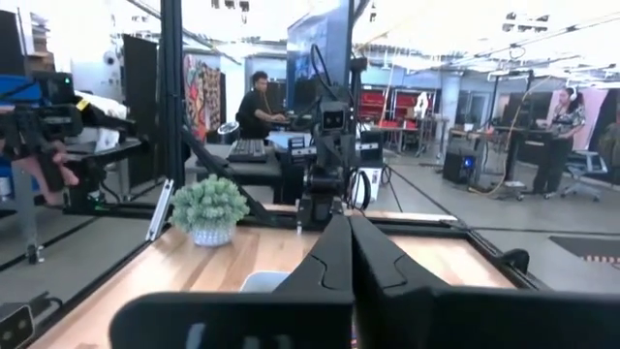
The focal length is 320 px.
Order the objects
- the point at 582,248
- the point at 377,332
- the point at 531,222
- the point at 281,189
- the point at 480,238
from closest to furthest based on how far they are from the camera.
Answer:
the point at 377,332
the point at 480,238
the point at 281,189
the point at 582,248
the point at 531,222

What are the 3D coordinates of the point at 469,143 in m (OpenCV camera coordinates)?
(2.476, -0.537, 4.997)

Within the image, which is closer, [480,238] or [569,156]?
[480,238]

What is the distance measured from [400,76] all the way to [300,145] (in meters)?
5.179

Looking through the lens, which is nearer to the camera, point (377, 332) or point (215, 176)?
point (377, 332)

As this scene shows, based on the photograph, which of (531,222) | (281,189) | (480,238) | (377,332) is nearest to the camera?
(377,332)

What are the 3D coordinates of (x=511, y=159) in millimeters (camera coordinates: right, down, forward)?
(2954, -271, 4662)

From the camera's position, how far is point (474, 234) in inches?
31.61

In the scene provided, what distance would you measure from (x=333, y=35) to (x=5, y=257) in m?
2.884

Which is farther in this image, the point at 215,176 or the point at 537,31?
the point at 537,31

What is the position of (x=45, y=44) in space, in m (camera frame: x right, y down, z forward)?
(-2.754, -1.365, 3.184)

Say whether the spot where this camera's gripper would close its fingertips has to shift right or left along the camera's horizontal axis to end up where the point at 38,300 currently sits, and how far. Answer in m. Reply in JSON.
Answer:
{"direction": "left", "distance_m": 0.372}

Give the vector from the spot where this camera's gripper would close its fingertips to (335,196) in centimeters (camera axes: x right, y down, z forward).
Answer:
(4.4, 2.9, 68.8)

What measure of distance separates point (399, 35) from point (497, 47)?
1557mm

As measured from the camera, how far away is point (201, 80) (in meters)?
5.126

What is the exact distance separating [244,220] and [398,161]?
16.015 feet

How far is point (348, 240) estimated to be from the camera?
8.5 centimetres

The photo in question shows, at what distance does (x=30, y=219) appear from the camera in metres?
2.186

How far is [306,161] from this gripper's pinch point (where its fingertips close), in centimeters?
53.3

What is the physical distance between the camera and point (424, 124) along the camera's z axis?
5331 millimetres

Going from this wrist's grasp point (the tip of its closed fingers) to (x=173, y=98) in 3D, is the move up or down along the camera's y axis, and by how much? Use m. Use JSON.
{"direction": "up", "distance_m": 0.200}

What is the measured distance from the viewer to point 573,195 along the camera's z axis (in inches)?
188.76

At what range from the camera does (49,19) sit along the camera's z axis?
3.179 m

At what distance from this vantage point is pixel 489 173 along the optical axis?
491.1cm

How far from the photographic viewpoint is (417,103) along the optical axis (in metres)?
5.315

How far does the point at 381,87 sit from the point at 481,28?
1.757 meters

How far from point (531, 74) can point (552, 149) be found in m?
1.238
